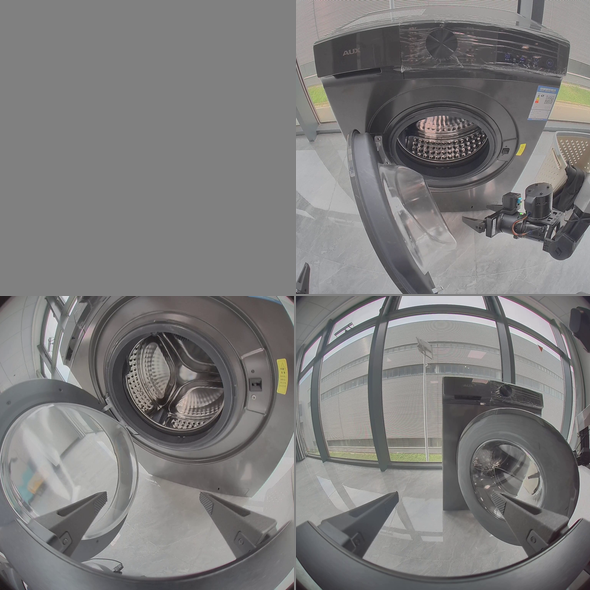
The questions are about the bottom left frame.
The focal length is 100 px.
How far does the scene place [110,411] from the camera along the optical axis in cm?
31.7

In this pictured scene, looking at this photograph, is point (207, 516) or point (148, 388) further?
point (148, 388)

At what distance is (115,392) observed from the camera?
0.858ft

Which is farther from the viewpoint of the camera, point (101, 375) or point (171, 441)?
point (171, 441)

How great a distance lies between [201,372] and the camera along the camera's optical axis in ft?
1.014

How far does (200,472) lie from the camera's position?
302 millimetres

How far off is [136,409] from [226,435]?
11.68 inches

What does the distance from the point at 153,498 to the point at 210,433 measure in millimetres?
480

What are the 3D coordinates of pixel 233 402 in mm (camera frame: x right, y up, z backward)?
(143, 68, -124)

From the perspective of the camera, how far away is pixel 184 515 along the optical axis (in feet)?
1.232

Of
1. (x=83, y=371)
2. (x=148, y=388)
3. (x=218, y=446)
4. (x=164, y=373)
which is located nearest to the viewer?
(x=218, y=446)

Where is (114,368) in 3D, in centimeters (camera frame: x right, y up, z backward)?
(-8.0, 18.1, -20.3)

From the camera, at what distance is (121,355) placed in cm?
18.3

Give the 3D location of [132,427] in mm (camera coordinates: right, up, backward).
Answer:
(-51, 54, -331)

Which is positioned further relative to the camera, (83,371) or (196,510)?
(196,510)

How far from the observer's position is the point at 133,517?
48.0cm

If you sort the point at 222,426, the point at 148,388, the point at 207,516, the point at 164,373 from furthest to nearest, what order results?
the point at 148,388 → the point at 164,373 → the point at 207,516 → the point at 222,426

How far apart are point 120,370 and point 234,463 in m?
0.384

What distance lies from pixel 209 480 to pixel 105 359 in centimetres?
46.9

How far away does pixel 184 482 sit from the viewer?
0.435 meters

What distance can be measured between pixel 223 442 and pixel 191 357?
34.1 centimetres

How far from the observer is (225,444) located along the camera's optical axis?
18.8 centimetres

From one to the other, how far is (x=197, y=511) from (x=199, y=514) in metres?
0.019
